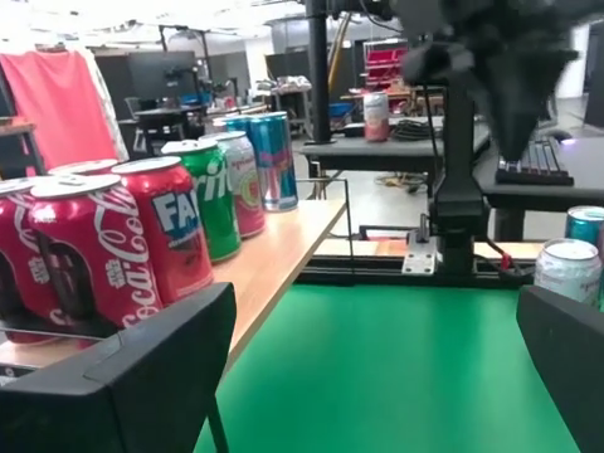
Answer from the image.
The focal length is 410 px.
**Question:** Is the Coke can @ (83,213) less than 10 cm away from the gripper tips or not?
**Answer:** No

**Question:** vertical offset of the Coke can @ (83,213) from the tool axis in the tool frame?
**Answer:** Down: 2.2 cm

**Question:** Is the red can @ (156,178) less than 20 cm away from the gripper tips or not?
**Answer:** No

